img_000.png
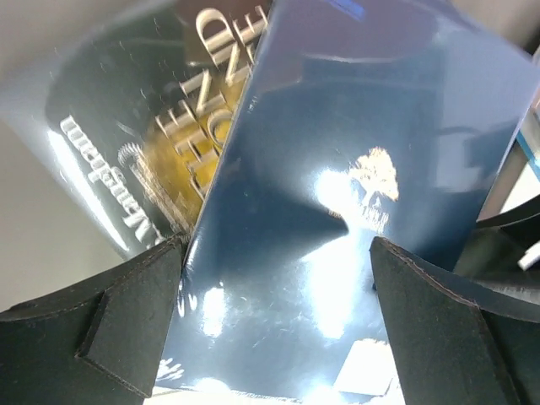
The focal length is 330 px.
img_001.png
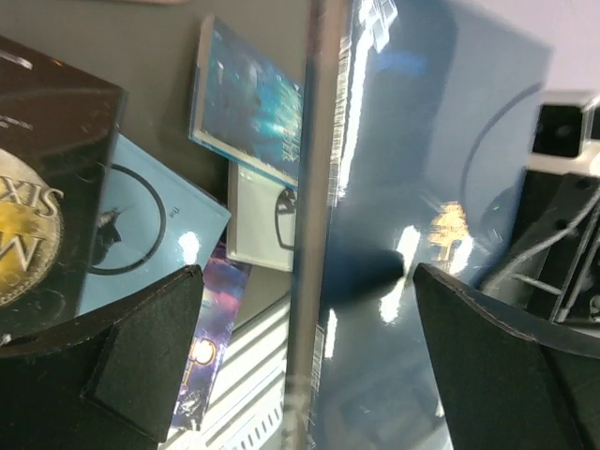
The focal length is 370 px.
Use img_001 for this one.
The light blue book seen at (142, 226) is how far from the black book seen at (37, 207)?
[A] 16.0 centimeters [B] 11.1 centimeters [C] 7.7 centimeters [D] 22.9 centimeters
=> C
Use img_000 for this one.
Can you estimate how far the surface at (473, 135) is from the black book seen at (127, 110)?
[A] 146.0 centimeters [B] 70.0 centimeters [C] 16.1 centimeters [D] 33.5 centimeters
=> C
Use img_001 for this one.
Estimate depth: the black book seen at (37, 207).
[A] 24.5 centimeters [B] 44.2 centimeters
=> A
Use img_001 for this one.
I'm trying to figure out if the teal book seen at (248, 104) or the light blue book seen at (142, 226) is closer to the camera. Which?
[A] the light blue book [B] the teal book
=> A
